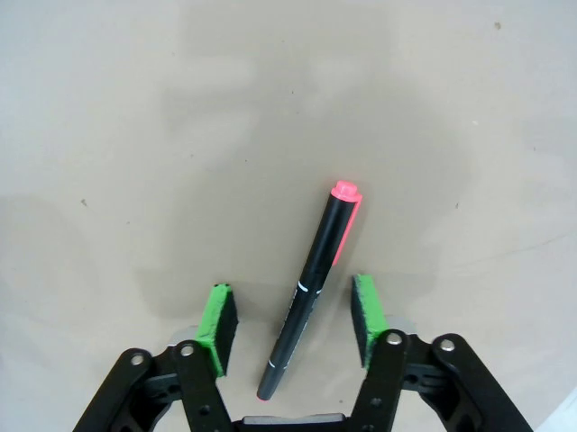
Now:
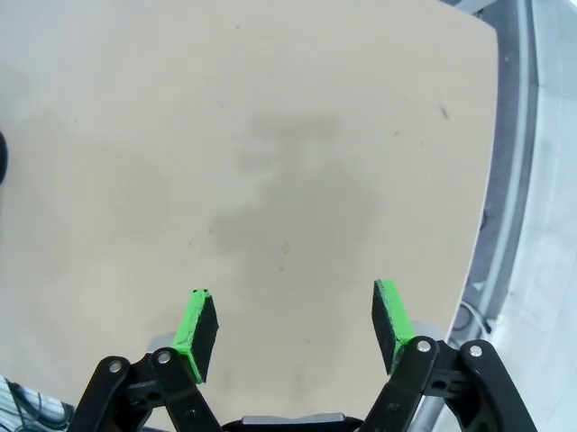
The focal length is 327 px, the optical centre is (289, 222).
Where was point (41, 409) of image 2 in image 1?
out of view
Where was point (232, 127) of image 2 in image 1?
[461, 246]
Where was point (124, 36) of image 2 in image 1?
out of view
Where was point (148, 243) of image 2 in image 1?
[270, 405]
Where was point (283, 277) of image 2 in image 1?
hidden
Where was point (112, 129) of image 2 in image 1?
[185, 234]
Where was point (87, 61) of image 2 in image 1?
[92, 47]
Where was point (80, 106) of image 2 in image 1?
[89, 170]
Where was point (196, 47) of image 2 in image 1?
[416, 47]
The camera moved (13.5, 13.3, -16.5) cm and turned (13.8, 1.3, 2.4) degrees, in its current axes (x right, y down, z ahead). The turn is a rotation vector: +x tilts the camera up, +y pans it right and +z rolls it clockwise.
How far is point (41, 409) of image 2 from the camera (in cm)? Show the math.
Same point in image 1: out of view, so can't triangulate
Depth ≈ 47.7 cm
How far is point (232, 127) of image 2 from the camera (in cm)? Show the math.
Same point in image 1: (461, 246)
Lens distortion: too large to triangulate
Depth ≈ 30.2 cm
